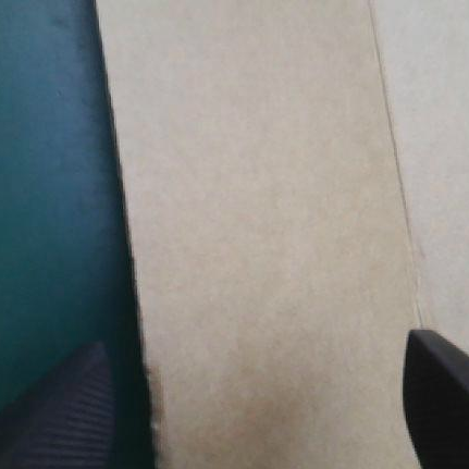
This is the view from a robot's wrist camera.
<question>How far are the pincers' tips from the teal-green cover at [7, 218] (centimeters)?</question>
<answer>8.1</answer>
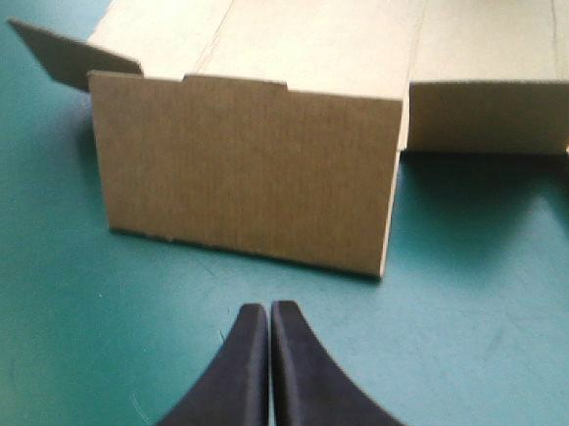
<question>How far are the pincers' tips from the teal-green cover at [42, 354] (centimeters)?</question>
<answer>16.6</answer>
